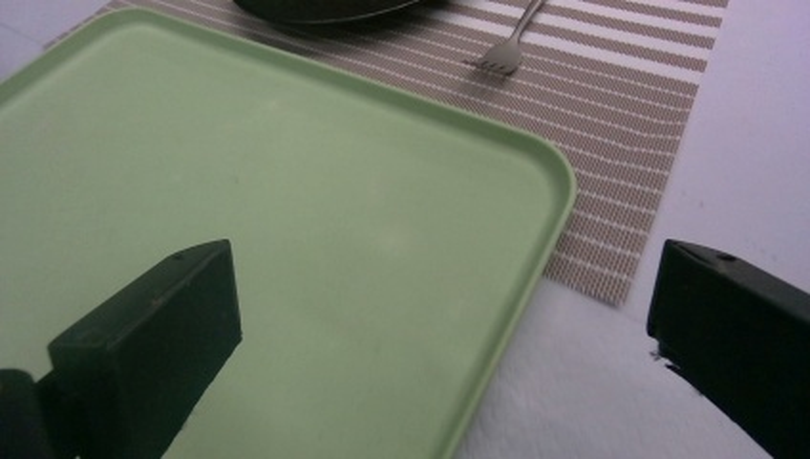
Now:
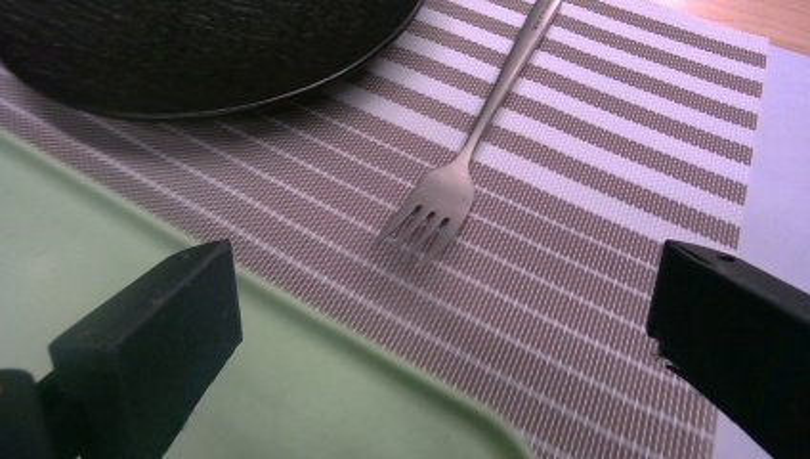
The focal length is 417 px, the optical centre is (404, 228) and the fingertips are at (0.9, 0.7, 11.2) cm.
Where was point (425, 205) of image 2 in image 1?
[490, 61]
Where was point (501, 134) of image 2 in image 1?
[539, 26]
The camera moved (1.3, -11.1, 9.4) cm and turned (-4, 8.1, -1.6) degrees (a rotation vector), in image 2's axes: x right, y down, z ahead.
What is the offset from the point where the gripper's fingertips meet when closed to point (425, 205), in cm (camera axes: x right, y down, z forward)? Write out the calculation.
Same point in image 1: (490, 61)
Lens distortion: small
Corrected for the turn = (490, 61) rotated by (4, -8.1, 1.6) degrees = (437, 32)
Parallax in y = 32 - 205 = -173 px
Pixels from centre = 32 - 228 = -196 px
Depth = (focal length * move down - pixels from centre * move ahead) / parallax = (417 * (-11.1) - (-196) * 9.4) / (-173) = (-4628.7 - (-1842.4)) / (-173) = -2786.3 / (-173) = 16.1 cm
Right of the camera = (x - centre x) * depth / focal length = (425 - 404) * 16.1 / 417 = 0.8 cm
Down from the camera = (y - centre y) * depth / focal length = (205 - 228) * 16.1 / 417 = -0.9 cm
Offset = (right, down, depth) - fingertips = (0.8, -0.9, 16.1) - (0.9, 0.7, 11.2) = (-0.1, -1.6, 4.9) cm
Between the fingers? no
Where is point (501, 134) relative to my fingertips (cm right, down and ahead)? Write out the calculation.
Same point in image 1: (539, 26)
Lens distortion: small
Corrected for the turn = (539, 26) rotated by (4, -8.1, 1.6) degrees = (486, 0)
Parallax in y = 0 - 134 = -134 px
Pixels from centre = 0 - 228 = -228 px
Depth = (focal length * move down - pixels from centre * move ahead) / parallax = (417 * (-11.1) - (-228) * 9.4) / (-134) = (-4628.7 - (-2143.2)) / (-134) = -2485.5 / (-134) = 18.5 cm
Right of the camera = (x - centre x) * depth / focal length = (501 - 404) * 18.5 / 417 = 4.3 cm
Down from the camera = (y - centre y) * depth / focal length = (134 - 228) * 18.5 / 417 = -4.2 cm
Offset = (right, down, depth) - fingertips = (4.3, -4.2, 18.5) - (0.9, 0.7, 11.2) = (3.4, -4.9, 7.3) cm
Between the fingers? no
